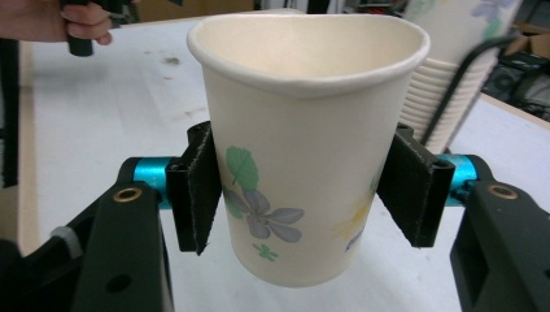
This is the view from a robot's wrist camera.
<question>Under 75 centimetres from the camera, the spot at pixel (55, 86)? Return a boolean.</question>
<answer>true</answer>
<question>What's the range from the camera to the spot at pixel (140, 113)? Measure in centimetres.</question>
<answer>30.8 centimetres</answer>
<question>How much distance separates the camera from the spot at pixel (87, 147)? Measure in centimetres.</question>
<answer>26.2 centimetres</answer>
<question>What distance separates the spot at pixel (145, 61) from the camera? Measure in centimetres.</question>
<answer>40.8 centimetres</answer>
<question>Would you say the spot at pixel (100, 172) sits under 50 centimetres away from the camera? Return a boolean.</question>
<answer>true</answer>
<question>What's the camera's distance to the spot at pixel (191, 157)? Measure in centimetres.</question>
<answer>7.7 centimetres</answer>
